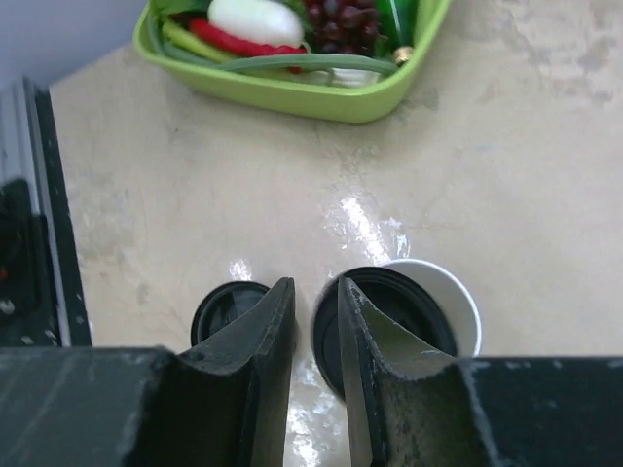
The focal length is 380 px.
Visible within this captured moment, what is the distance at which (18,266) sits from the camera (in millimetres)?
457

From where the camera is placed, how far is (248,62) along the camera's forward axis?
1.230 ft

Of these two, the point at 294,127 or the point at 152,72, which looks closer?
the point at 294,127

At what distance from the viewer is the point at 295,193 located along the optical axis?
424 mm

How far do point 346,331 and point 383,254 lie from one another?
0.261 meters

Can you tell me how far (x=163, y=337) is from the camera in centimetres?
39.9

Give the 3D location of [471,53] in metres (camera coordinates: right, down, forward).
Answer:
(0.176, -0.215, 0.437)

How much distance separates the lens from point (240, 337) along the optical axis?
87 millimetres

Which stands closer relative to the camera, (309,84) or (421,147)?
(309,84)

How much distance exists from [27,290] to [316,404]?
1.194 ft

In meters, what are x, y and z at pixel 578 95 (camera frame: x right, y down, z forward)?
(0.267, -0.148, 0.390)

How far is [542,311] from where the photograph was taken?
0.327 metres

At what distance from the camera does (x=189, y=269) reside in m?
0.420

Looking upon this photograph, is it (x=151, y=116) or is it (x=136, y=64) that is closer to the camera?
(x=151, y=116)

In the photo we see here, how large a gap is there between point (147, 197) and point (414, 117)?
13.01 inches

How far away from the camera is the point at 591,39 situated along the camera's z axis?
40.9 centimetres

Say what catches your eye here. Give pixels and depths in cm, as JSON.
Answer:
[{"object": "round black lid", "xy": [394, 304], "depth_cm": 22.0}]

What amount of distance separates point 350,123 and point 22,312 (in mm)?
435
